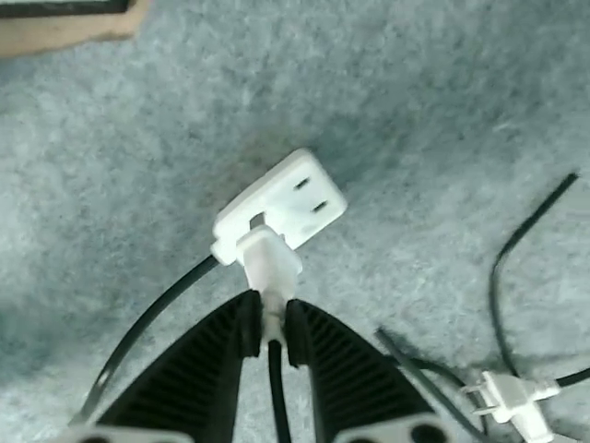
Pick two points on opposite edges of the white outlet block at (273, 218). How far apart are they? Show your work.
Physical size ≈ 3.1 cm
Endpoints: (250, 187), (295, 247)
Size in the image = sqrt((295 - 250)^2 + (247 - 187)^2) = 75 px
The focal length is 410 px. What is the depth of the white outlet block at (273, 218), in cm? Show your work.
Distance = focal length * physical size / size in the image = 410 * 3.1 / 75 = 16.9 cm
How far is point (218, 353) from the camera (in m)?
0.098
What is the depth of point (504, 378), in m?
0.224
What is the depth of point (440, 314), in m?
0.216
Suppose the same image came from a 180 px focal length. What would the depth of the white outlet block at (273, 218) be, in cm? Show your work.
Distance = focal length * physical size / size in the image = 180 * 3.1 / 75 = 7.4 cm
